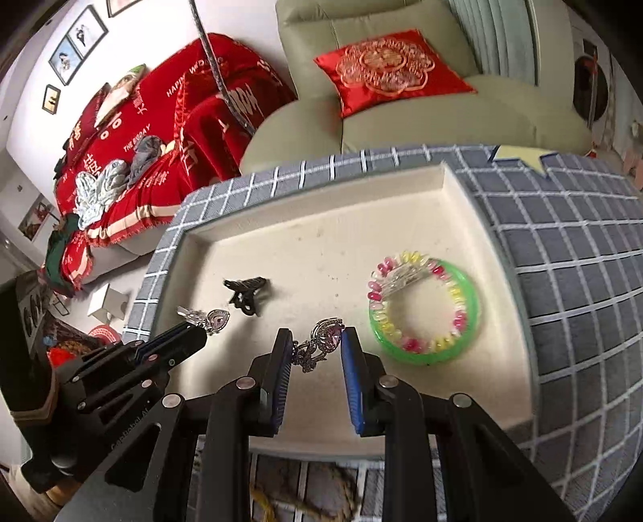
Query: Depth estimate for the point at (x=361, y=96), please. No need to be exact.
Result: 54 cm
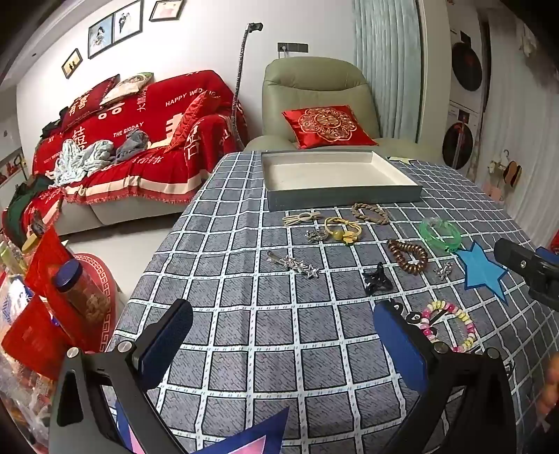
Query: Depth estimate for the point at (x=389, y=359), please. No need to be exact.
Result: 15 cm
